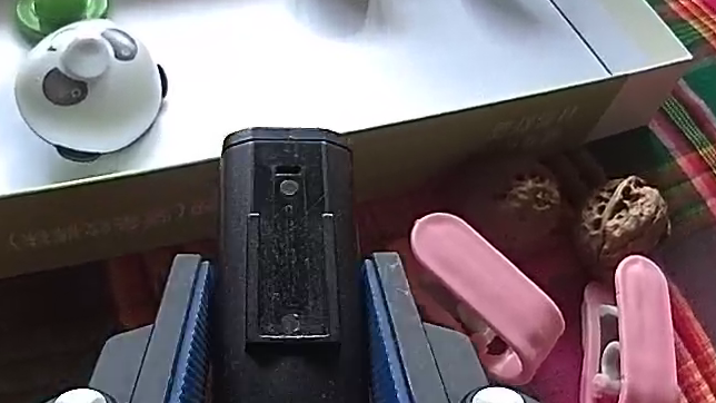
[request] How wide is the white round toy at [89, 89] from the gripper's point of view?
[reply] roughly 4.0 centimeters
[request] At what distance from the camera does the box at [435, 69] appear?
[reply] roughly 23.6 centimeters
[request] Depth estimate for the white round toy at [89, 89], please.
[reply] roughly 18.6 centimeters
